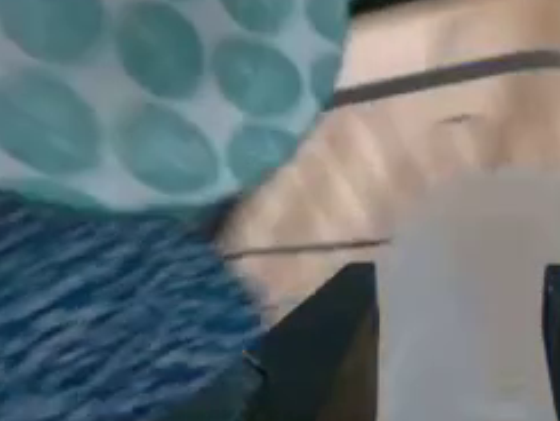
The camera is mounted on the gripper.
camera-to-point x=348, y=56 distance - 0.693 m
camera-to-point x=465, y=266 distance - 0.250 m
camera-to-point x=184, y=241 distance - 0.389 m
camera-to-point x=293, y=200 distance - 0.585 m
camera-to-point x=145, y=277 distance - 0.373 m
camera-to-point x=538, y=218 distance - 0.242 m
line length point x=538, y=218 to point x=293, y=200 - 0.351 m
